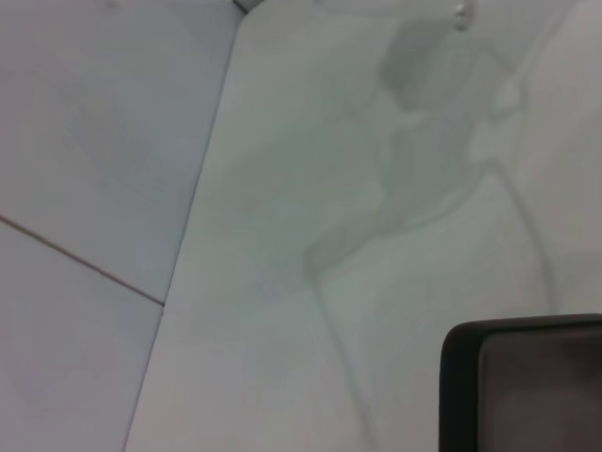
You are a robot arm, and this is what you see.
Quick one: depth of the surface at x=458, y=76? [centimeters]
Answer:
42.4
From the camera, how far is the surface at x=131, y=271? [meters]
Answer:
0.488
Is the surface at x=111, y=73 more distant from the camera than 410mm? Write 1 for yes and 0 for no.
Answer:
1
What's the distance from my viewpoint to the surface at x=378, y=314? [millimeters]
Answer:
361
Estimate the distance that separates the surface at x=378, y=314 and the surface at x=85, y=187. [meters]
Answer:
0.256
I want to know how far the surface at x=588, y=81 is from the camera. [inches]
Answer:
14.0
